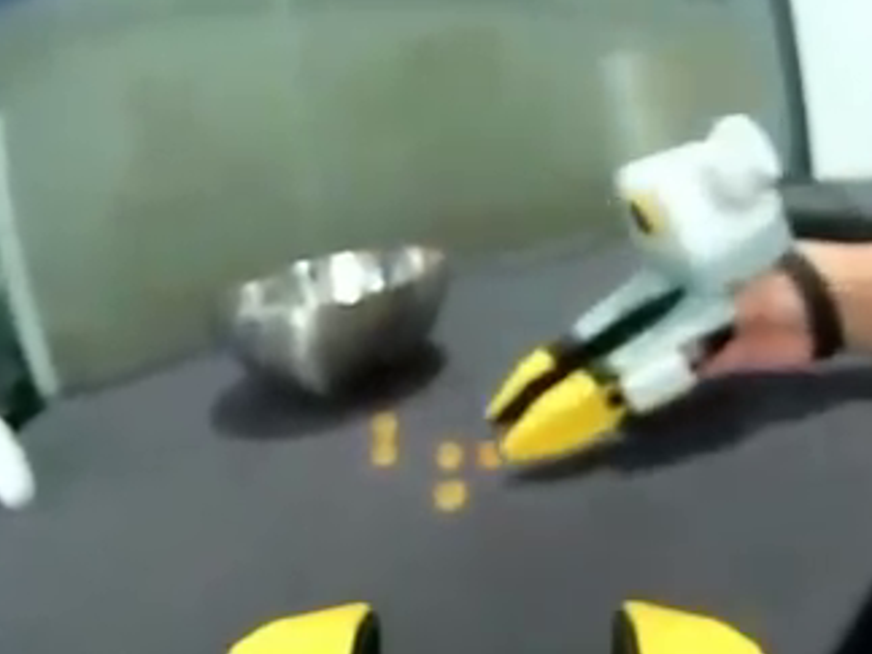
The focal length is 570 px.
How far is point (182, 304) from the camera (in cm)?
66.9
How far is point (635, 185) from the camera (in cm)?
28.1
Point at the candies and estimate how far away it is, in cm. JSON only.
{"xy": [449, 466], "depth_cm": 32.1}
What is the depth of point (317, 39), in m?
0.689
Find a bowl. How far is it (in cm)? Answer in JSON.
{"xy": [333, 312], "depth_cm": 36.0}
